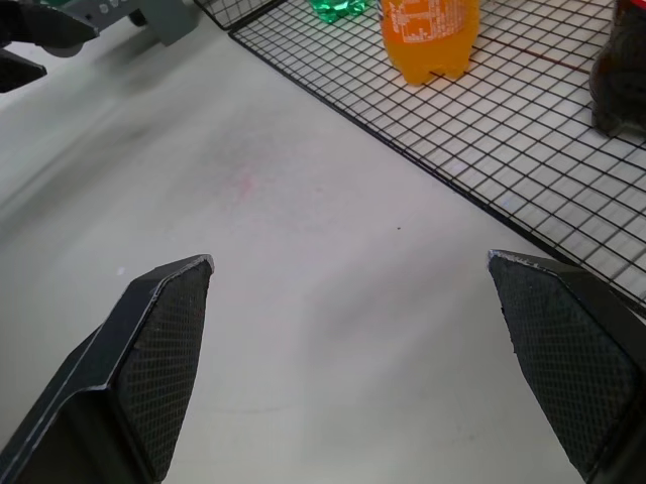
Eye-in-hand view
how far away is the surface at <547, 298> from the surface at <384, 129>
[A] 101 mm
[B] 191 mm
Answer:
B
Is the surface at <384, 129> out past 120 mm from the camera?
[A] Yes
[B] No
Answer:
A
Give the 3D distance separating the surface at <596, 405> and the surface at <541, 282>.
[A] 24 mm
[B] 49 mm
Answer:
A
